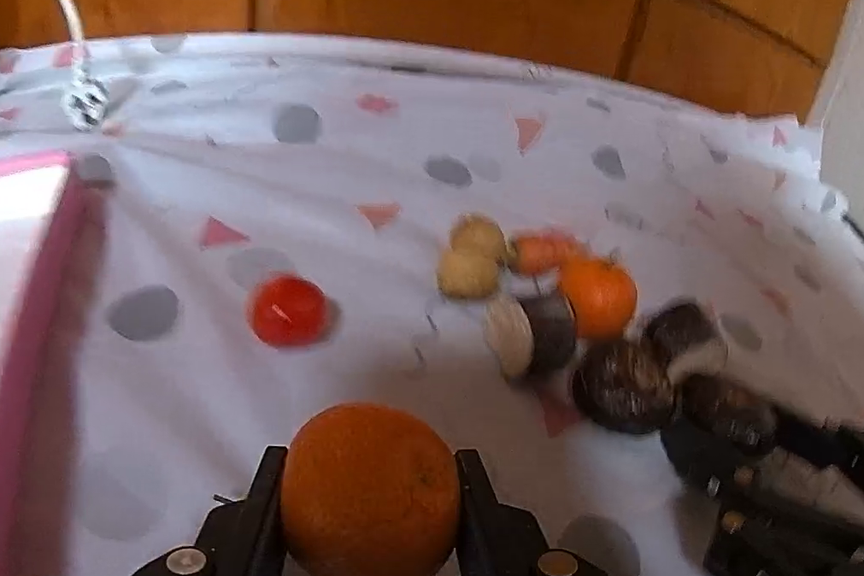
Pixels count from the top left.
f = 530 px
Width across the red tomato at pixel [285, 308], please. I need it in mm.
27mm
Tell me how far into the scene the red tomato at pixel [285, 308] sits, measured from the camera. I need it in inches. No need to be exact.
7in
